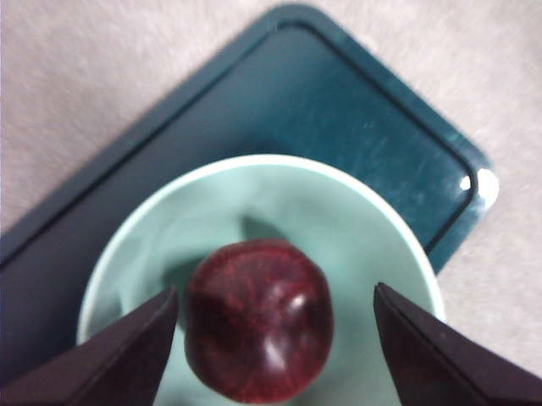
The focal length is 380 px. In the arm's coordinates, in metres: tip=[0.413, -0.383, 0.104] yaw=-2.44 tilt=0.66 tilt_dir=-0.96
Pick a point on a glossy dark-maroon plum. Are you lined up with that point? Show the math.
Glossy dark-maroon plum: pixel (258, 318)
Spot straight below the gripper: (278, 297)
Gap right in the picture ≈ -0.007 m
Gap up in the picture ≈ -0.006 m
Picture right, in the arm's axes = (cos(yaw), sin(yaw)) = (cos(-2.44), sin(-2.44)) = (-0.764, -0.645)
Picture up, in the arm's axes = (-sin(yaw), cos(yaw)) = (0.645, -0.764)
Move = gap right · picture right + gap up · picture up = -0.007 · (-0.764, -0.645) + (-0.006) · (0.645, -0.764) = (0.001, 0.009) m
Goal = tip + move = (0.413, -0.383) + (0.001, 0.009) = (0.414, -0.374) m
Length of the move = √(0.001² + 0.009²) = 0.009 m
Lined up (within 0.02 m)? 0.009 < 0.02, so yes
